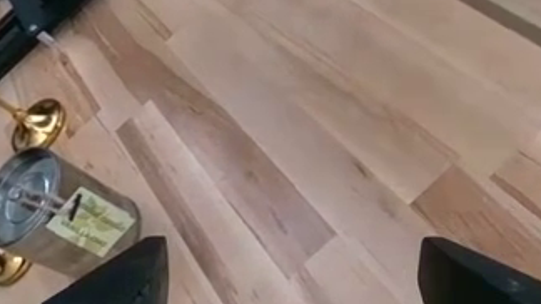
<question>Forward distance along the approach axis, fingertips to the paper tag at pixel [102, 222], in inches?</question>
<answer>The paper tag at pixel [102, 222]: 9.5 inches.</answer>
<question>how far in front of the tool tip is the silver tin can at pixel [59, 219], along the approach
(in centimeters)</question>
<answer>22.5 centimeters more.</answer>
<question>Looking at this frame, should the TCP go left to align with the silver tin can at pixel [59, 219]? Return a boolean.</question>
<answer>true</answer>
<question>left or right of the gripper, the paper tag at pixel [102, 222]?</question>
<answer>From what I can see, left.</answer>
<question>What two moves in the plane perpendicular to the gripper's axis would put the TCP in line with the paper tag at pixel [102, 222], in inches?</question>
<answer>To center the paper tag at pixel [102, 222] on the tool axis, the gripper moves 4.5 inches left and 4.5 inches down.</answer>
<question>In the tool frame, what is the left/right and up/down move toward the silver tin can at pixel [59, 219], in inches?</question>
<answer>The gripper should go 5.5 inches left and 4.1 inches down.</answer>
